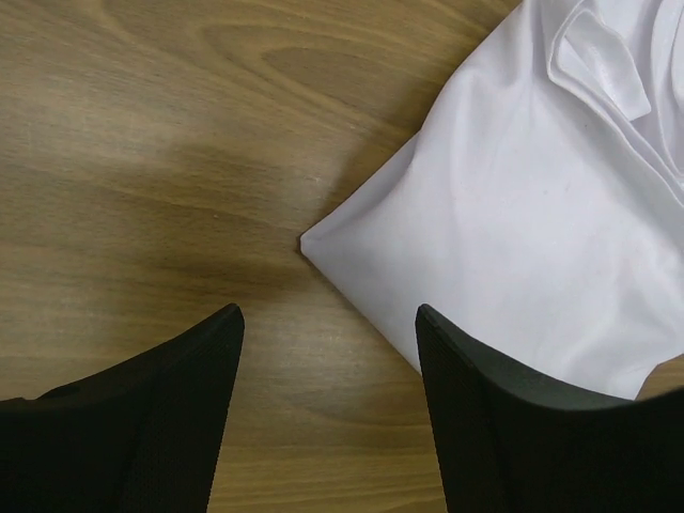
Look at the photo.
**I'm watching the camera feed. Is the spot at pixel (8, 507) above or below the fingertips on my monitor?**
In the shot, the spot at pixel (8, 507) is below the fingertips.

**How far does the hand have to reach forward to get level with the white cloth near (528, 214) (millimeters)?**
Along where the gripper points, the separation between its tips and the white cloth near (528, 214) is 66 millimeters.

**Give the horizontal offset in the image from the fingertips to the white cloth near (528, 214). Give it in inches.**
Relative to the jaws, the side-to-side position of the white cloth near (528, 214) is 3.8 inches right.

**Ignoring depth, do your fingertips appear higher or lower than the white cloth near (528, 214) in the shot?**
In the shot, the fingertips appear lower than the white cloth near (528, 214).

